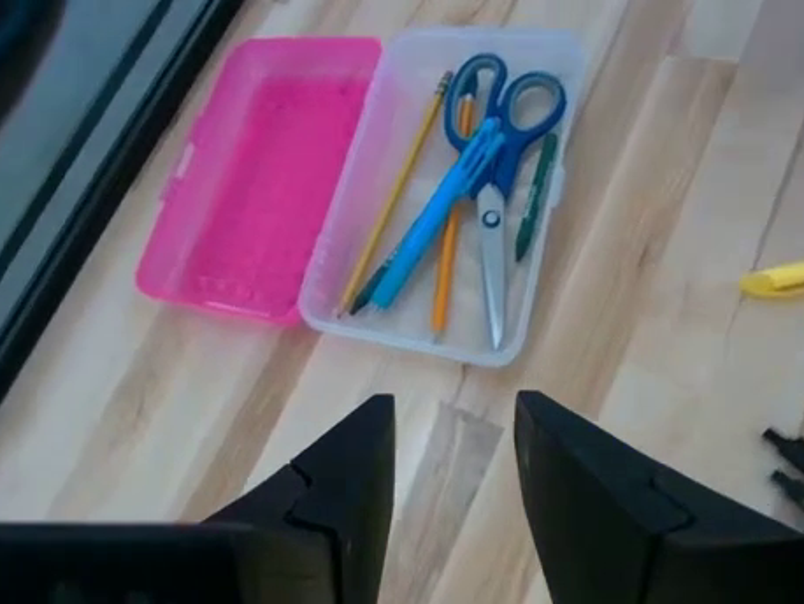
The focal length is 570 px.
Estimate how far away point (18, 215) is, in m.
0.448
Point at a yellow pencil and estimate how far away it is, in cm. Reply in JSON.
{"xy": [446, 78], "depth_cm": 38.9}
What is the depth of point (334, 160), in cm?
40.5
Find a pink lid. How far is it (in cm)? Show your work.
Position in the image: (248, 192)
Endpoints: (213, 310), (295, 39)
Apparent size = sqrt((295 - 213)^2 + (310 - 39)^2) = 283 px
Real size ≈ 21.1 cm
Depth = focal length * real size / apparent size = 570 * 21.1 / 283 = 42.5 cm
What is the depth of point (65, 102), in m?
0.456
